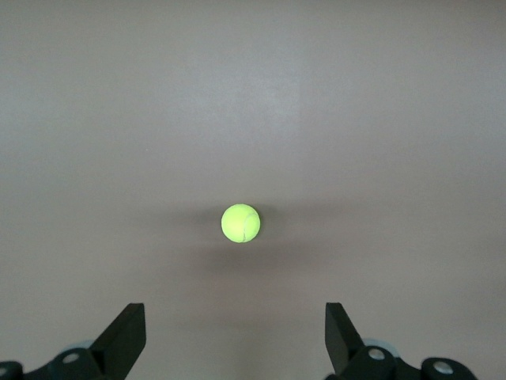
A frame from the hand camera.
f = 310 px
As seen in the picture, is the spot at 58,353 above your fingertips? no
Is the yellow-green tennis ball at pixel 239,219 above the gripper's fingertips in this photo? yes
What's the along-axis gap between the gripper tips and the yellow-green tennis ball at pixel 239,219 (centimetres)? 31.4cm
